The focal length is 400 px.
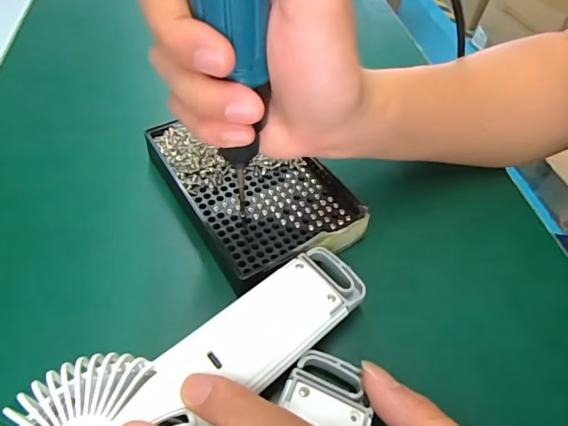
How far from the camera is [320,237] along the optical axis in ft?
0.75

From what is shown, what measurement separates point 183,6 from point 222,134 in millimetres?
52

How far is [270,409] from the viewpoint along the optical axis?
0.15 m

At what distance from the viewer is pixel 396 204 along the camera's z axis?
0.906 ft

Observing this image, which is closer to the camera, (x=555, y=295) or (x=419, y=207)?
(x=555, y=295)

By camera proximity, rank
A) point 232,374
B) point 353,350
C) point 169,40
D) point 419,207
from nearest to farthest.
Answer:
point 169,40 → point 232,374 → point 353,350 → point 419,207

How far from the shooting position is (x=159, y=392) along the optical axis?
0.16 m

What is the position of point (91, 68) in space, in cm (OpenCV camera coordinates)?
(-17.9, -13.4, 36.4)

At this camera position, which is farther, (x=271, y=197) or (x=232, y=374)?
(x=271, y=197)

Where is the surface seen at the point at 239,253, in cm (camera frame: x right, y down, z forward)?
(-2.6, 2.3, 22.9)

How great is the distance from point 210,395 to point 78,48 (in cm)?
36.4

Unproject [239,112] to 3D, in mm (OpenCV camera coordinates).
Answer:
(-18, -42, 164)

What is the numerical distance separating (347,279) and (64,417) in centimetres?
13.9

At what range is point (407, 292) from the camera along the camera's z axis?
238 millimetres

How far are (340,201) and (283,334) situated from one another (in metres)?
0.10

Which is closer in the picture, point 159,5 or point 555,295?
point 159,5

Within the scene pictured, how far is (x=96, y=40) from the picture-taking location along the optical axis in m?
0.40

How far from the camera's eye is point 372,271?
0.24 meters

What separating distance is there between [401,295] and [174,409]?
14.0 cm

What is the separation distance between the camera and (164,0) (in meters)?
0.15

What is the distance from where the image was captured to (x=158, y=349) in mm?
200

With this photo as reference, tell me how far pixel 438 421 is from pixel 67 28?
45.4cm

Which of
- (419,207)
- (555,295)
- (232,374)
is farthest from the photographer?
(419,207)
